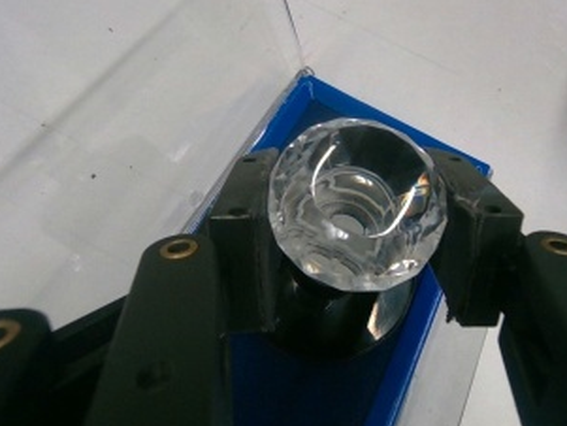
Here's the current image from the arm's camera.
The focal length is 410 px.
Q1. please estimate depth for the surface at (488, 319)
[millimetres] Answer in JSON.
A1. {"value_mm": 82}

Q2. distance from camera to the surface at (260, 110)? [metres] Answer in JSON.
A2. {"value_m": 0.174}

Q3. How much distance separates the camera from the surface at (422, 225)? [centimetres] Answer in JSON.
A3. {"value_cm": 9.1}

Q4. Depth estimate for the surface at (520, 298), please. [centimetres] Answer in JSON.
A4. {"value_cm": 7.2}

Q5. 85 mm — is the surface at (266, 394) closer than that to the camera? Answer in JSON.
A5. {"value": false}

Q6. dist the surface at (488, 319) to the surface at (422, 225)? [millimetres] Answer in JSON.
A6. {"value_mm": 24}

